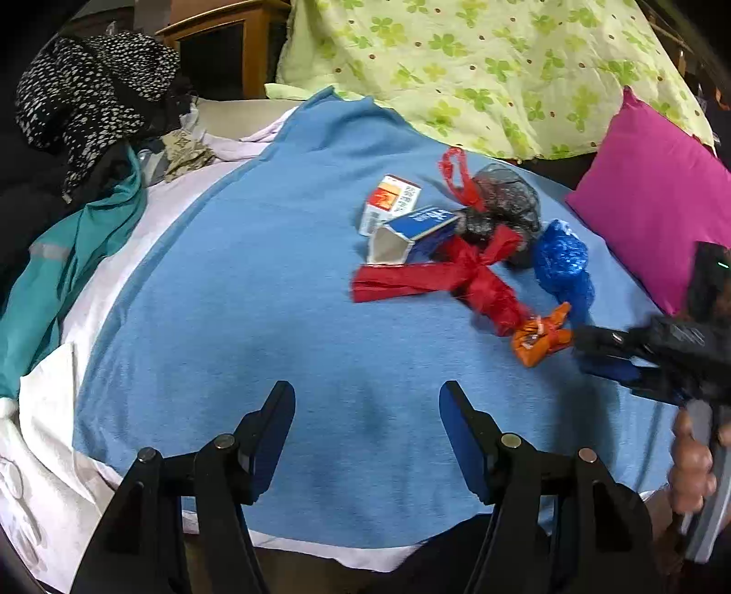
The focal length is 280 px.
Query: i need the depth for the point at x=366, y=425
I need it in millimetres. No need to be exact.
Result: roughly 189 mm
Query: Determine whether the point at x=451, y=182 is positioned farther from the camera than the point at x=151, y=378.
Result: yes
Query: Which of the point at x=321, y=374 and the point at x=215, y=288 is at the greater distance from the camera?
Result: the point at x=215, y=288
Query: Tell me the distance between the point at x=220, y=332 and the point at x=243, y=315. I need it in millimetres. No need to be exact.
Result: roughly 26 mm
